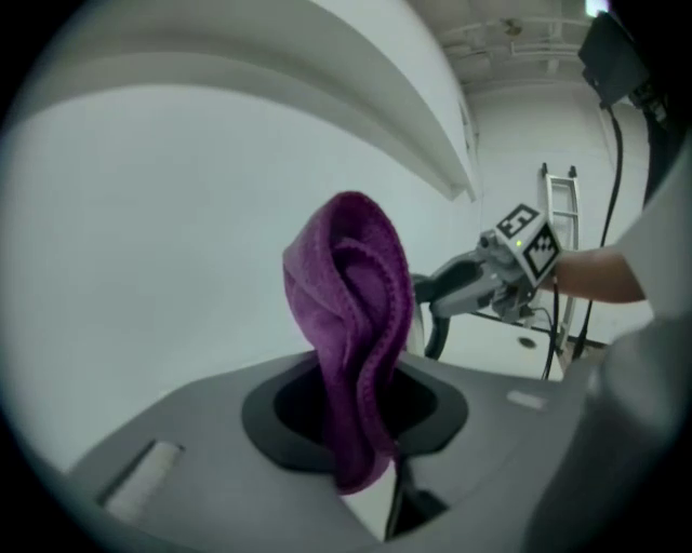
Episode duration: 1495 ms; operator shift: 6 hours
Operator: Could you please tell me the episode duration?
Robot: 1495 ms
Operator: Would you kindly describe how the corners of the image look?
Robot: Dark, with fisheye-style vignetting.
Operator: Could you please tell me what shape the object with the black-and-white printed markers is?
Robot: It is shaped like a cube.
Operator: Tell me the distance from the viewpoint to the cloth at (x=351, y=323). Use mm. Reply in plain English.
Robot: The distance from the camera to the cloth at (x=351, y=323) is 79 mm.
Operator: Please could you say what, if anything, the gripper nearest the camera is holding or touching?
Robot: It appears to be holding a purple cloth.
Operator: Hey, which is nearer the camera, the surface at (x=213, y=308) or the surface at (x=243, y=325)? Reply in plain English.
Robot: Between the surface at (x=213, y=308) and the surface at (x=243, y=325), the one more in the foreground is the surface at (x=213, y=308).
